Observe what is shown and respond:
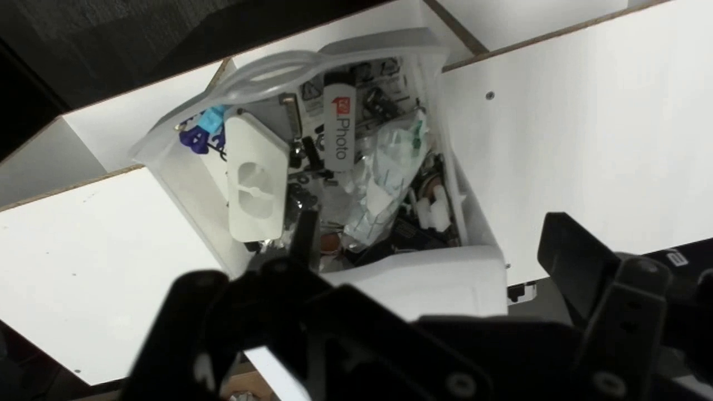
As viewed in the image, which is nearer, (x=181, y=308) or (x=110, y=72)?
(x=181, y=308)

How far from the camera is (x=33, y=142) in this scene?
0.584 m

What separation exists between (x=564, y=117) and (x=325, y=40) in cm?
36.0

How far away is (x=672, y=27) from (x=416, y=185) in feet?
0.857

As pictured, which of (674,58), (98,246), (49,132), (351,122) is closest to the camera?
(351,122)

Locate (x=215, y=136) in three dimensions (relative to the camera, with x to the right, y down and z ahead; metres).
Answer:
(-0.080, -0.037, 0.229)

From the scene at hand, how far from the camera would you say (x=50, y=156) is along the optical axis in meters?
0.604

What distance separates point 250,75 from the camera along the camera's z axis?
0.183m

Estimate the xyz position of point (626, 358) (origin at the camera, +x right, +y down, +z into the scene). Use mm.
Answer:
(48, 28, 73)

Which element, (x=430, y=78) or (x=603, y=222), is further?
(x=603, y=222)

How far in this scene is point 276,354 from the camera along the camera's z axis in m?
0.113

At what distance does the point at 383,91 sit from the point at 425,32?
38 millimetres

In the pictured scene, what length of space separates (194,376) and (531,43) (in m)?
0.350

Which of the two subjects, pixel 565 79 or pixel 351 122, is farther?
pixel 565 79

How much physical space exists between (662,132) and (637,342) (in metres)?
0.392

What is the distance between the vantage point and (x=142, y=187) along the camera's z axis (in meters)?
0.391

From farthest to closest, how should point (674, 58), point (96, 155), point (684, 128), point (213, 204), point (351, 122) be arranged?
point (96, 155) → point (684, 128) → point (674, 58) → point (213, 204) → point (351, 122)

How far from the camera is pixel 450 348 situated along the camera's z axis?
0.251 ft

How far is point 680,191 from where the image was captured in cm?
42.3

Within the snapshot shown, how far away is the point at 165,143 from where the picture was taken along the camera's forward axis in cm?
21.2

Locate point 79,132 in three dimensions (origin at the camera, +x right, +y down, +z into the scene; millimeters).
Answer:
(-447, -113, 657)

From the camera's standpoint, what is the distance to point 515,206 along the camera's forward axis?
42.6cm

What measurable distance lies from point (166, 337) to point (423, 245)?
0.645 ft
